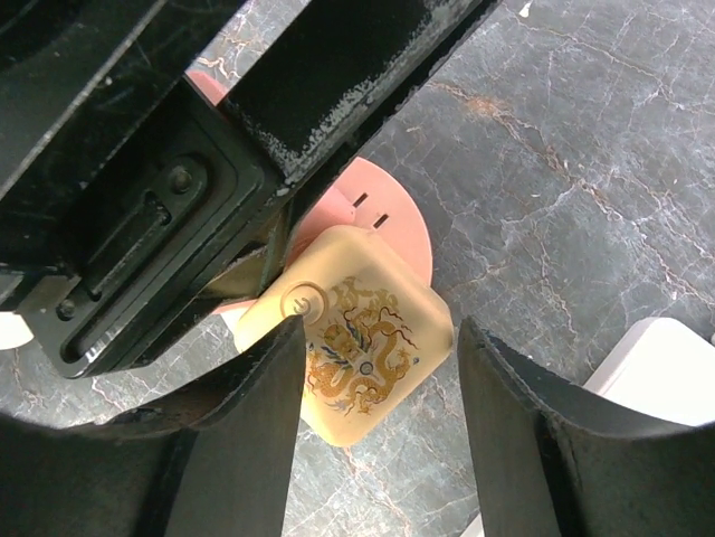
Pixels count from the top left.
1. Is the camera closer to point (210, 198) than to point (625, 345)? Write 1 for yes and 0 for no.
1
2. Of the two, point (501, 77) and point (253, 188), which is closest to the camera?
Point (253, 188)
3. Compared with point (189, 359), is point (299, 333) farther from the camera? Write 1 for yes and 0 for no.
0
4. what is distance of point (354, 450) to the camera
About 9.3 inches
5. Find the real distance, not the image one, between point (354, 450) and point (299, 333).
About 4.9 inches
6. Length of the straight line joining point (625, 345) and point (189, 359)?
About 8.4 inches
7. What distance separates point (253, 188) from point (210, 198)?
About 0.3 inches
